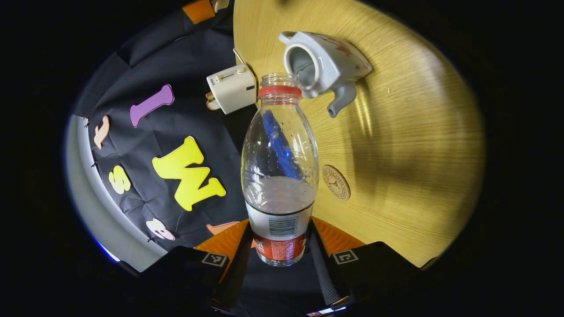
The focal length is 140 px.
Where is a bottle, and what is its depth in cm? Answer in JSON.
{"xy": [279, 156], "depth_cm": 8.9}
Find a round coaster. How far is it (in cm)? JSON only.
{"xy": [335, 182], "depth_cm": 32.7}
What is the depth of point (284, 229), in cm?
10.0
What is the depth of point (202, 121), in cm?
56.6
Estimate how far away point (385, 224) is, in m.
0.197
